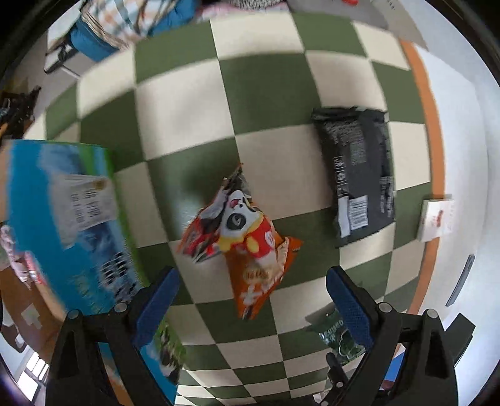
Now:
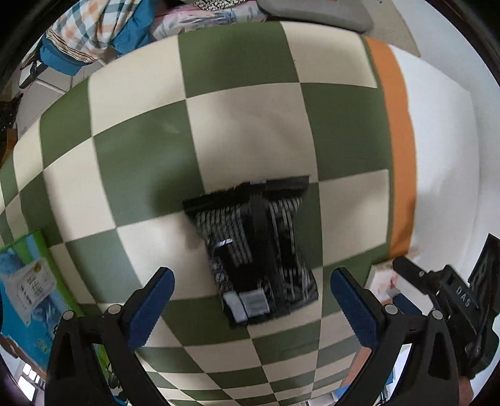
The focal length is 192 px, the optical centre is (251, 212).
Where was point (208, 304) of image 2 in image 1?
[312, 225]
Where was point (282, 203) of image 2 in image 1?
[377, 125]
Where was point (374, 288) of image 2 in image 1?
[428, 219]
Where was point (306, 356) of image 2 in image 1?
hidden
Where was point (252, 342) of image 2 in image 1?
hidden
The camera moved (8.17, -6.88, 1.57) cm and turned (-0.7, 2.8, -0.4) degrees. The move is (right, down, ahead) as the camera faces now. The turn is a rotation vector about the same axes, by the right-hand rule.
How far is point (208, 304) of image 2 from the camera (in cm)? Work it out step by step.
In image 1: (312, 225)
Lens distortion: too large to triangulate
Depth ≈ 14.7 cm
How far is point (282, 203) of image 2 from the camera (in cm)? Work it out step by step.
In image 1: (377, 125)
Lens distortion: too large to triangulate
Depth ≈ 11.2 cm
